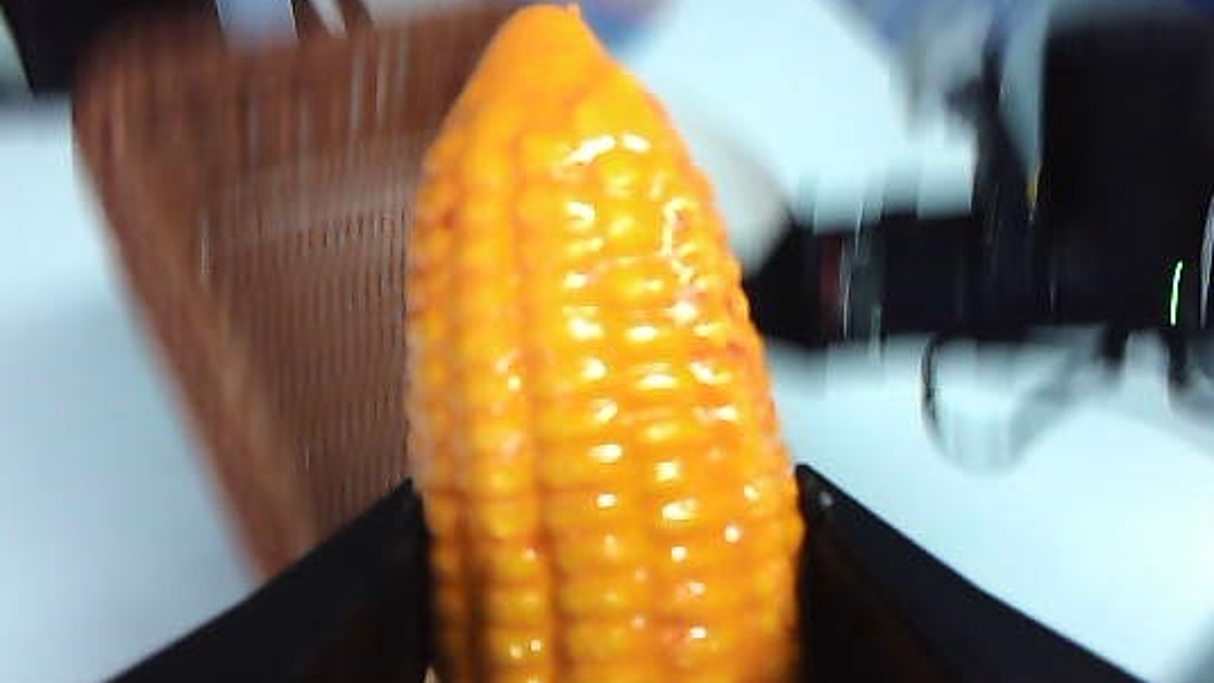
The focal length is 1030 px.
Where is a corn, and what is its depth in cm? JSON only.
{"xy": [602, 464], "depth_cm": 10.3}
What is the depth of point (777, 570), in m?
0.107
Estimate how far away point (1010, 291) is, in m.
0.318
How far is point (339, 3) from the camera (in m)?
0.677
